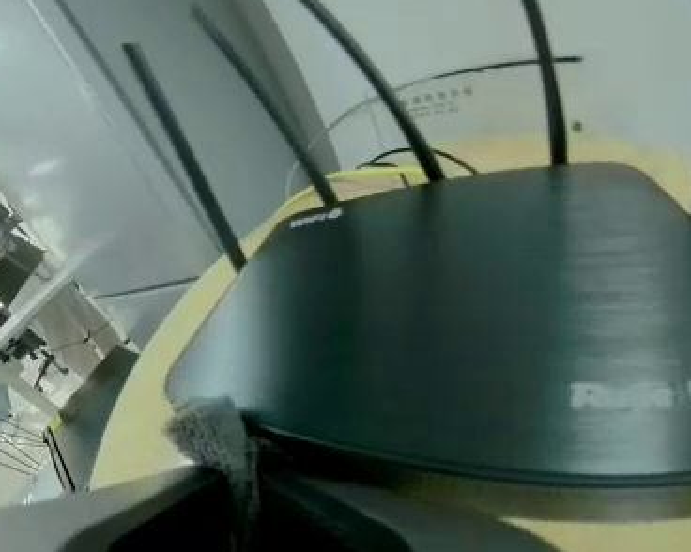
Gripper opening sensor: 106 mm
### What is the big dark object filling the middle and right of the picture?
It is a black Wi-Fi router.

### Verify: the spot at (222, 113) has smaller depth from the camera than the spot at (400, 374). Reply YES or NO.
NO

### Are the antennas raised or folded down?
The antennas are raised.

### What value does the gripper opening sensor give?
106 mm

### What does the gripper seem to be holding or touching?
The gripper has a piece of grey, fuzzy cloth at its jaws, up against the edge of the dark device.

